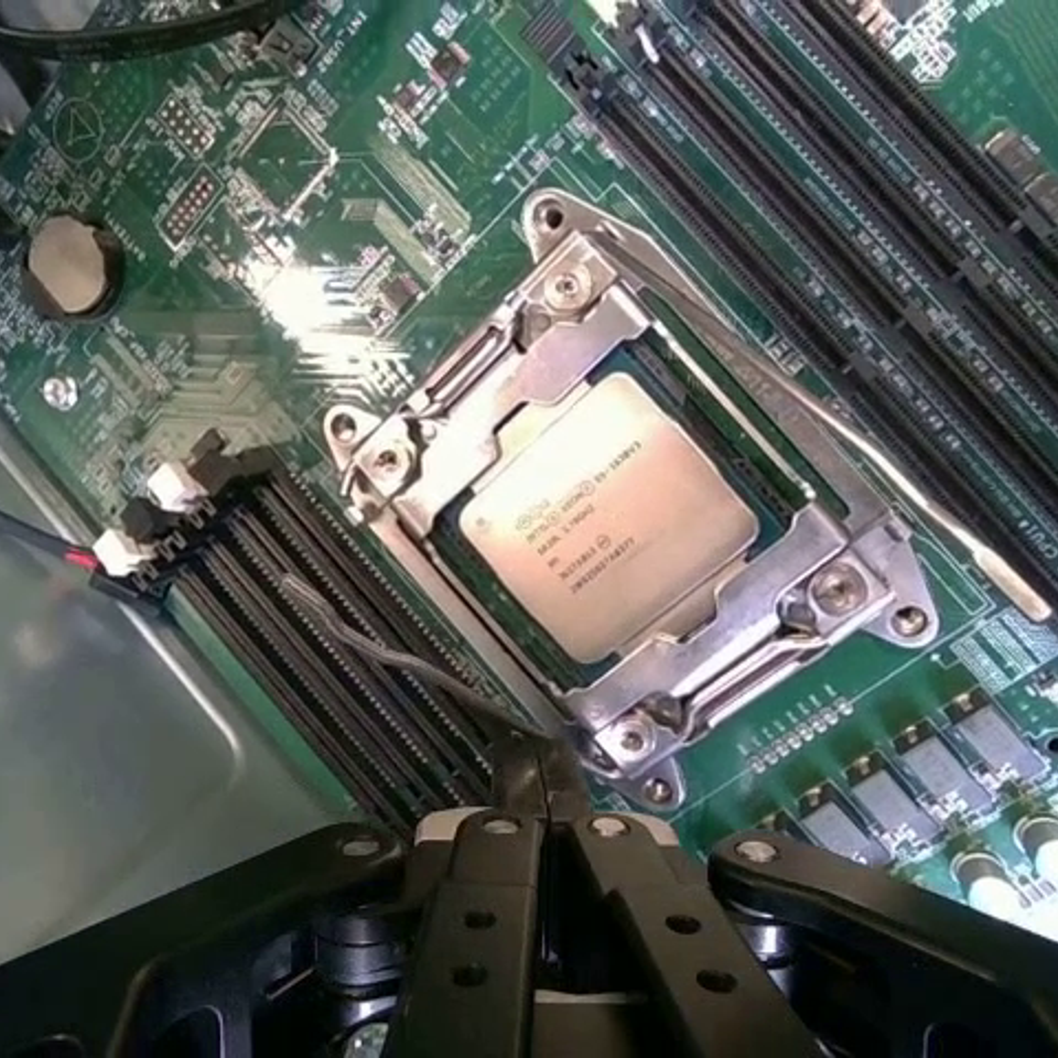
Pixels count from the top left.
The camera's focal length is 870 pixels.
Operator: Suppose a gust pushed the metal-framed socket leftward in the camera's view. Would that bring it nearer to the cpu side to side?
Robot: yes
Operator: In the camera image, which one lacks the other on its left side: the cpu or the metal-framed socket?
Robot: the cpu
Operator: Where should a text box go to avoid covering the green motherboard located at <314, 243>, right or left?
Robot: right
